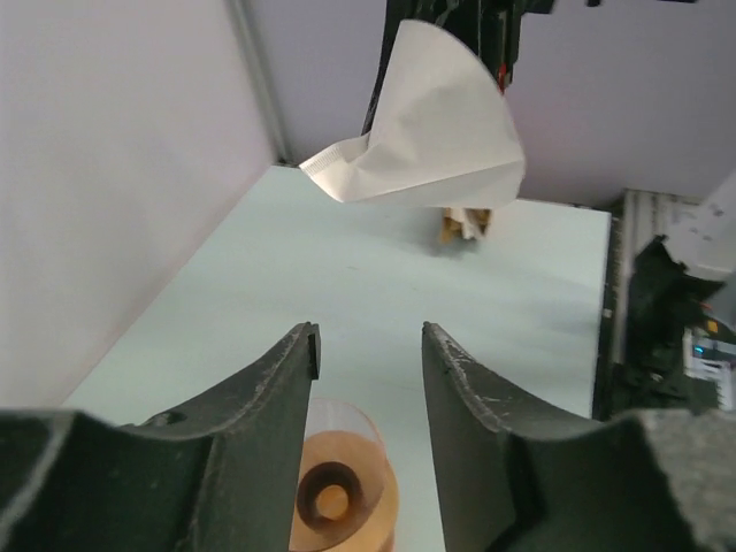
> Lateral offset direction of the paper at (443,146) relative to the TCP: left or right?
right
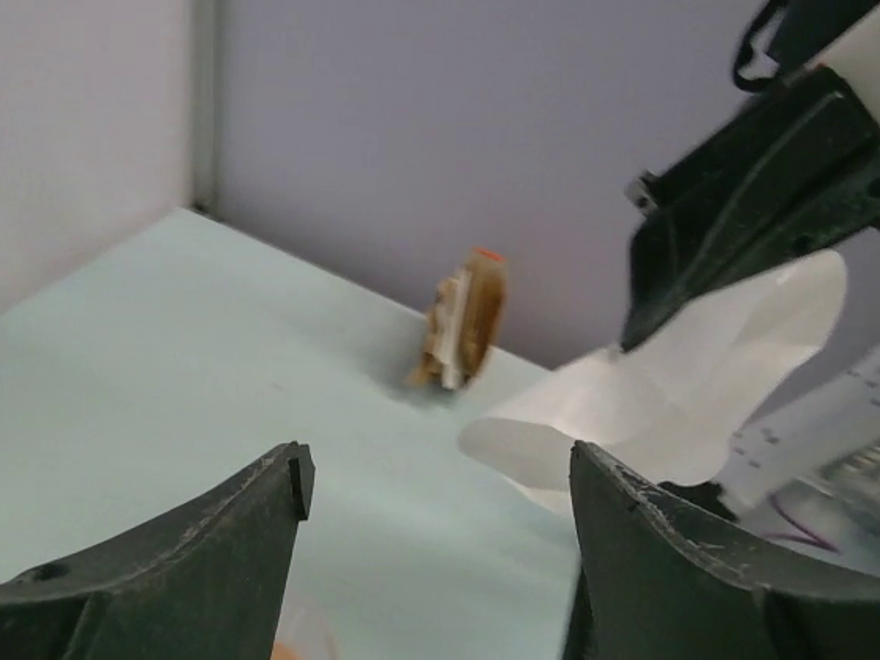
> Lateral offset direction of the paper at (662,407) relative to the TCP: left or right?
right
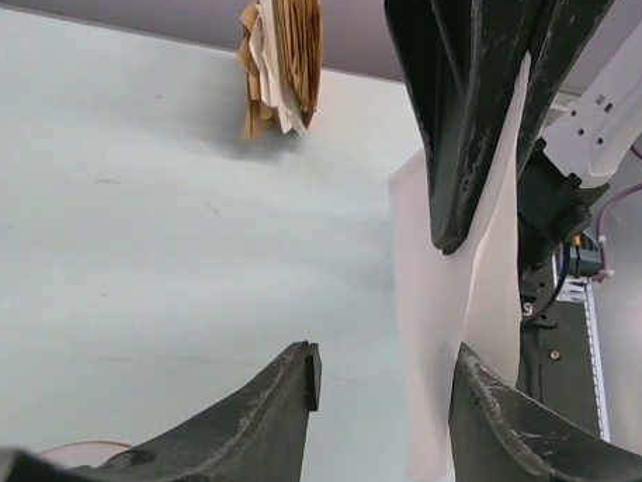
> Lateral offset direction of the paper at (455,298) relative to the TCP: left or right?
right
